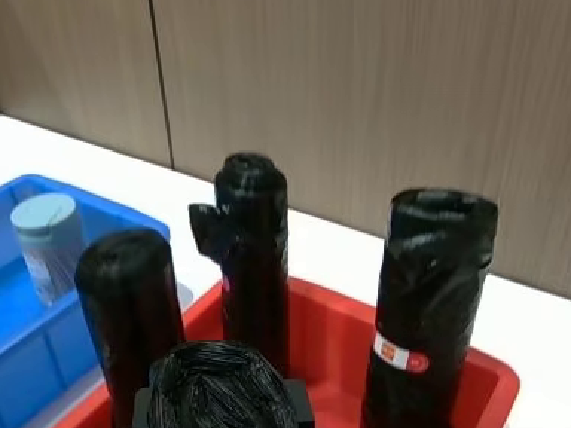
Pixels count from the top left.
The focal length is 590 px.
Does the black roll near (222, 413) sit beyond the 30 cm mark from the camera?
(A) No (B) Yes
A
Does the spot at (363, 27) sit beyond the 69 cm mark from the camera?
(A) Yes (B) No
B
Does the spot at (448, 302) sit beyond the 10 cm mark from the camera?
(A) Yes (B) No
A
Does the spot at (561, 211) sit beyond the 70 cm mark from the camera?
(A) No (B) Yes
A
